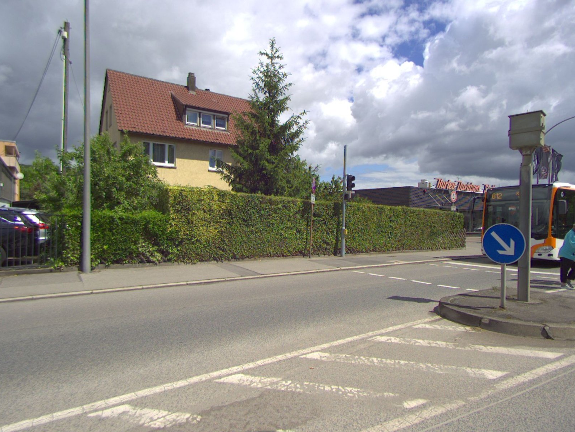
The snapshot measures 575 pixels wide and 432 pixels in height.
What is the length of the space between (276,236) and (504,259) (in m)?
7.81

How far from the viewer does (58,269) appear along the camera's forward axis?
8427mm

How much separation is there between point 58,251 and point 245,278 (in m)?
4.87

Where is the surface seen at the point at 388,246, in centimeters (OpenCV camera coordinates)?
(459, 135, 1641)

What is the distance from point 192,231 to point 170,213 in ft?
2.83

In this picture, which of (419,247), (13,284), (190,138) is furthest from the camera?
(190,138)

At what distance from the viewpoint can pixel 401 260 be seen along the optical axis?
13.2 metres

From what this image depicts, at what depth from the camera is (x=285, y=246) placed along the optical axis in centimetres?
1272

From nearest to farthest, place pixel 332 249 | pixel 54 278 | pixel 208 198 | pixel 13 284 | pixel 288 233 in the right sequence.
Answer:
pixel 13 284 → pixel 54 278 → pixel 208 198 → pixel 288 233 → pixel 332 249

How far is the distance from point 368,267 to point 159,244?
6403mm

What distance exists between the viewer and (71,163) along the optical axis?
10.4m

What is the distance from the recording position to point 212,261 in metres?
10.7

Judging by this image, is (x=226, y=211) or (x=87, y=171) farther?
(x=226, y=211)

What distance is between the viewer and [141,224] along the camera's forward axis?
31.4 feet

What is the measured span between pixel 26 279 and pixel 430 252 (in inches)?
574

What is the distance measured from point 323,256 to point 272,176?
4.21 metres

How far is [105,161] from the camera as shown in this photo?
32.2 ft

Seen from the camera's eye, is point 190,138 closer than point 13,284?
No

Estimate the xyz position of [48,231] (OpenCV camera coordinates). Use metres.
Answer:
(-6.82, 0.42, 9.75)

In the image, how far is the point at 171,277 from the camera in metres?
8.31

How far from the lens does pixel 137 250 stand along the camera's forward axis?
9.71 m

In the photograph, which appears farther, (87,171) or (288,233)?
(288,233)

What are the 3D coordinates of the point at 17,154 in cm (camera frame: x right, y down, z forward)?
(-4235, -929, 5337)
